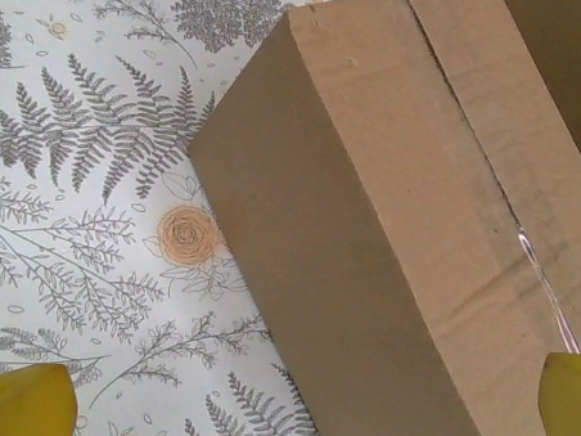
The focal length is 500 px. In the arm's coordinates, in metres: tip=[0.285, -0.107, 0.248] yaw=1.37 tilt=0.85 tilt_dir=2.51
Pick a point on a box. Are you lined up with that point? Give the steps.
Box: at (379, 157)
Spot straight below the gripper: (138, 365)
Error right in the picture ≈ 0.065 m
Error up in the picture ≈ 0.080 m
Picture right, in the arm's axes = (cos(yaw), sin(yaw)) = (cos(1.37), sin(1.37)) = (0.199, 0.980)
Picture up, in the arm's axes = (-sin(yaw), cos(yaw)) = (-0.980, 0.199)
Move = error right × picture right + error up × picture up = 0.065 × (0.199, 0.980) + 0.080 × (-0.980, 0.199) = (-0.065, 0.080) m
Target = tip + move = (0.285, -0.107) + (-0.065, 0.080) = (0.220, -0.027) m
Distance to move = √((-0.065)² + 0.080²) = 0.103 m
Lined up (within 0.02 m)? 0.103 ≥ 0.02, so no
